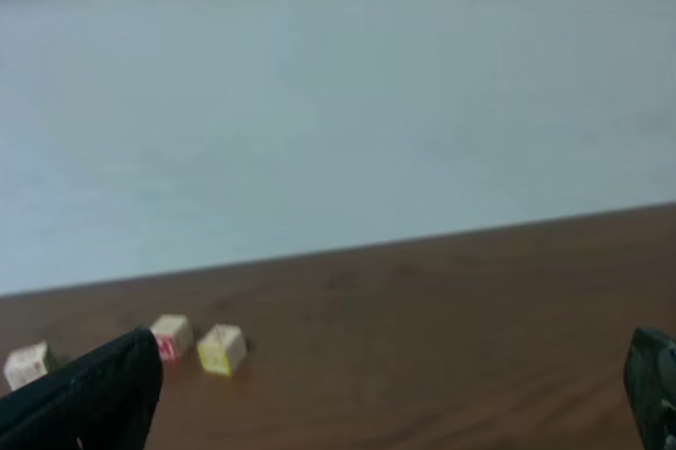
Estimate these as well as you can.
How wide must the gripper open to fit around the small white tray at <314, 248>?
Not in the image
